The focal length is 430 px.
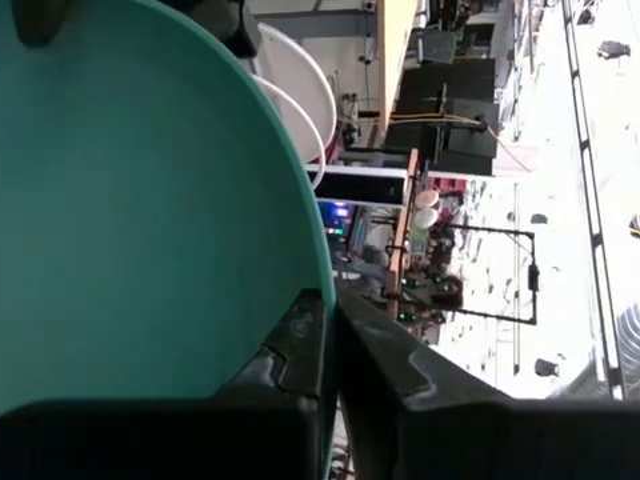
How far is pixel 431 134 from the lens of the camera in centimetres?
394.9

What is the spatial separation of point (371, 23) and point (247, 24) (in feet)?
6.23

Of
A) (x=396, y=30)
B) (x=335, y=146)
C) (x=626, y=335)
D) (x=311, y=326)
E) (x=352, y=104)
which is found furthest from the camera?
(x=352, y=104)

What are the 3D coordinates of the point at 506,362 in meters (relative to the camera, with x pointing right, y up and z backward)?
(2.009, -1.330, -4.932)

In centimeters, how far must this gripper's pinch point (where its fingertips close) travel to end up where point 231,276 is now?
3.7

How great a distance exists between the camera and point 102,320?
14.5 cm

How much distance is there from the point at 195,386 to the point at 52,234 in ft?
0.24

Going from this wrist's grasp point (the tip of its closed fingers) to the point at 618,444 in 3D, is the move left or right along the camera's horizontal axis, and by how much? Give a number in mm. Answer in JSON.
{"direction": "right", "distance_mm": 25}

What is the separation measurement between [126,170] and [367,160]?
3.88 meters

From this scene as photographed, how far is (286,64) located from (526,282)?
385.2 centimetres

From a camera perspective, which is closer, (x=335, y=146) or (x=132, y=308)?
(x=132, y=308)

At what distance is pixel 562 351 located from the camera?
14.411 feet

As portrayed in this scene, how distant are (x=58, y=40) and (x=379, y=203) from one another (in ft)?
5.89

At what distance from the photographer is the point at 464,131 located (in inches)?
156.62

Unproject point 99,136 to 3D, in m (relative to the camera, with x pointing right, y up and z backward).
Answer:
(-0.074, 0.035, -0.138)

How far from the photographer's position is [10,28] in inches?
5.14

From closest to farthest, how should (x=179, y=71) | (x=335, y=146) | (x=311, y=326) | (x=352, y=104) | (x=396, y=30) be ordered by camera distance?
(x=311, y=326)
(x=179, y=71)
(x=396, y=30)
(x=335, y=146)
(x=352, y=104)

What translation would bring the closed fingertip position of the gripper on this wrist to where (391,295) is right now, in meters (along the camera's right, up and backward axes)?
(0.538, -0.407, -3.292)

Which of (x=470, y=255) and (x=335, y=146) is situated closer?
(x=335, y=146)

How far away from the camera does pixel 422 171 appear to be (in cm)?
384.4

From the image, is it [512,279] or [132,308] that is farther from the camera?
[512,279]

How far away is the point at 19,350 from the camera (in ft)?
0.48

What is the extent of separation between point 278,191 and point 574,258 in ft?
15.75

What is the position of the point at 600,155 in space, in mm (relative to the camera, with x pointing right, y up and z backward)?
(2552, 776, -4202)

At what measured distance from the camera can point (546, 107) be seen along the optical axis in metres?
4.63

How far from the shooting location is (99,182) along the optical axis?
140 mm

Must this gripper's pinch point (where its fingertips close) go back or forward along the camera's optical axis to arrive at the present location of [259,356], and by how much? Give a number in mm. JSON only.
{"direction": "back", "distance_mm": 41}
